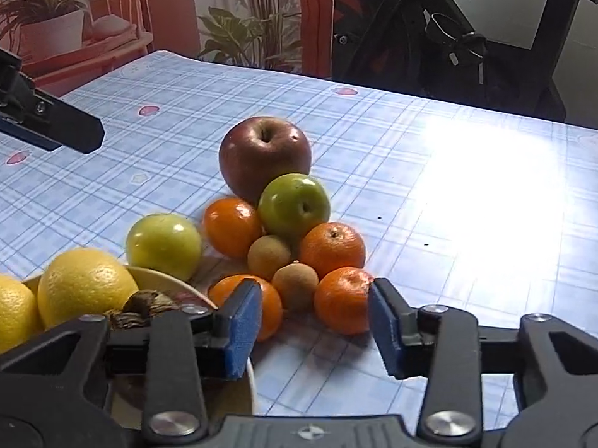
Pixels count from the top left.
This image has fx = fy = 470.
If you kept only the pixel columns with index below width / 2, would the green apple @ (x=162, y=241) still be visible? yes
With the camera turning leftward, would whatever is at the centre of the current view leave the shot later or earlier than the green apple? earlier
